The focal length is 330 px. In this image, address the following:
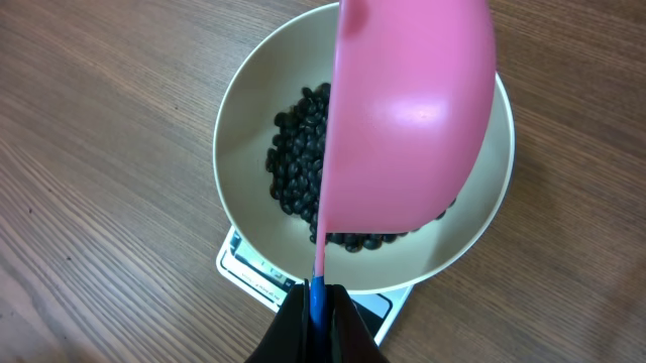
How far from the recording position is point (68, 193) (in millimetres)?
356

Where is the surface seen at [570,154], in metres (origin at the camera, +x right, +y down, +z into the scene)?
(0.191, -0.020, 0.246)

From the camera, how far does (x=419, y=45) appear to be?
0.083 metres

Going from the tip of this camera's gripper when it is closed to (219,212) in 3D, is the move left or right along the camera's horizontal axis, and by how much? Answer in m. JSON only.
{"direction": "left", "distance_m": 0.094}

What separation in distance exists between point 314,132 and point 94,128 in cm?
27.3

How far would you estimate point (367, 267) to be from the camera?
0.661 ft

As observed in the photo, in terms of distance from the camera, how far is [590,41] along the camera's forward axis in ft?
0.825

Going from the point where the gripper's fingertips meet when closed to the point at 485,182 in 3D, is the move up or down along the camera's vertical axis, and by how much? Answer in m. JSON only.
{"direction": "up", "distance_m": 0.034}

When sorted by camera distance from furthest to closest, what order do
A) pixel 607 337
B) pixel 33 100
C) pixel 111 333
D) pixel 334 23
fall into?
pixel 33 100
pixel 111 333
pixel 607 337
pixel 334 23

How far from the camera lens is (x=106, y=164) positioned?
0.347 m

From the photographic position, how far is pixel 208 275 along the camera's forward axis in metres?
0.305

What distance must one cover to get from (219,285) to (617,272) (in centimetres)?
31.3

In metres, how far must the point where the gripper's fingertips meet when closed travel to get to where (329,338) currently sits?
0.020

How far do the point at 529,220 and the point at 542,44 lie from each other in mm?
141

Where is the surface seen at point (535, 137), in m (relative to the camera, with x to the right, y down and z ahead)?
(0.168, -0.034, 0.253)

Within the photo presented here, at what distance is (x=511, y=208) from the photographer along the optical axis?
0.825ft

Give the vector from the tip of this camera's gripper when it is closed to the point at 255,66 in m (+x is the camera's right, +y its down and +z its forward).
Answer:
(-0.040, -0.107, 0.110)

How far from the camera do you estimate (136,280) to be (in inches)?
12.71

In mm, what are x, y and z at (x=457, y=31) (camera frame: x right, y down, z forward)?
(35, -38, 83)

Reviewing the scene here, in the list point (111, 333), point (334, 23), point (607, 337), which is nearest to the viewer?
point (334, 23)

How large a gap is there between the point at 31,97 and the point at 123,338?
30.2 centimetres

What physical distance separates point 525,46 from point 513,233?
0.493 feet

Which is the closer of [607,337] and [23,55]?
[607,337]

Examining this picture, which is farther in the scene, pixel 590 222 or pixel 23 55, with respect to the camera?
pixel 23 55

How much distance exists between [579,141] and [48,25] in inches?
22.30

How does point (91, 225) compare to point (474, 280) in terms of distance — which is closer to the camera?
point (474, 280)

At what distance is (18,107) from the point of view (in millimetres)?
388
